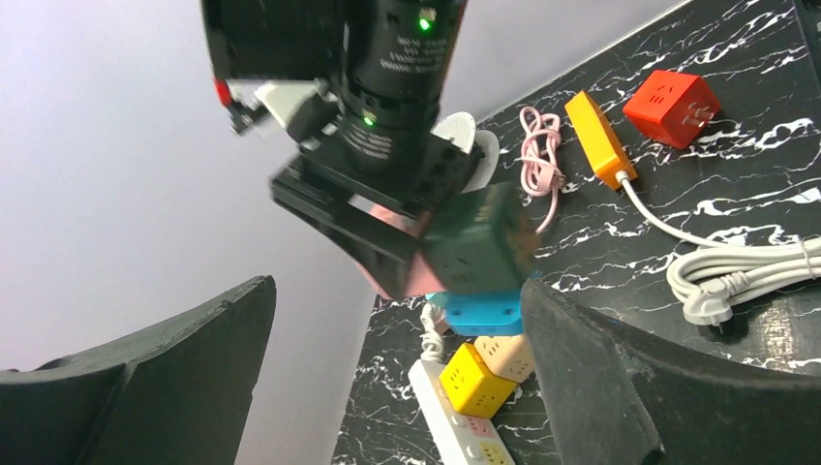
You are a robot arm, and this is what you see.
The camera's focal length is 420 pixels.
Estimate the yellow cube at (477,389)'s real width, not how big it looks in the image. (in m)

0.078m.

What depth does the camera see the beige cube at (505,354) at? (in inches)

18.5in.

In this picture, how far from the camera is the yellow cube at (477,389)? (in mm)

477mm.

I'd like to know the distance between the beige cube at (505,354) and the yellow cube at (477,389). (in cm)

5.3cm.

